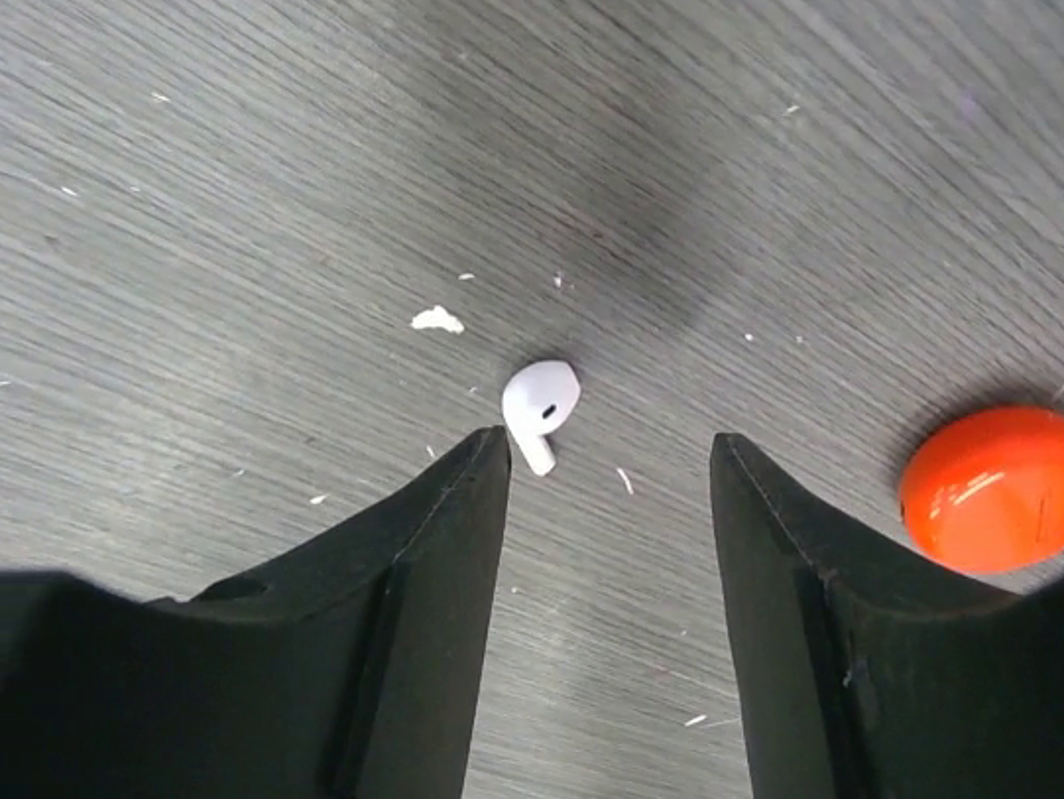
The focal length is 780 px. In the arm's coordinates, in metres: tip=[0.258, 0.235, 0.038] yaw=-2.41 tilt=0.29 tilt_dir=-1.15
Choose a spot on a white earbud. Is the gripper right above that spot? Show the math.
White earbud: at (539, 396)
Spot straight below the gripper: (597, 362)
Gap right in the image ~ -0.012 m
Gap up in the image ~ -0.005 m
Image right, in the arm's axes = (cos(yaw), sin(yaw)) = (cos(-2.41), sin(-2.41)) = (-0.744, -0.668)
Image up, in the arm's axes = (-sin(yaw), cos(yaw)) = (0.668, -0.744)
Move = gap right * image right + gap up * image up = -0.012 * (-0.744, -0.668) + (-0.005) * (0.668, -0.744) = (0.006, 0.012) m
Target = tip + move = (0.258, 0.235) + (0.006, 0.012) = (0.264, 0.247) m
Distance to move = sqrt(0.006**2 + 0.012**2) = 0.013 m
Lined up (within 0.02 m)? 0.013 < 0.02, so yes
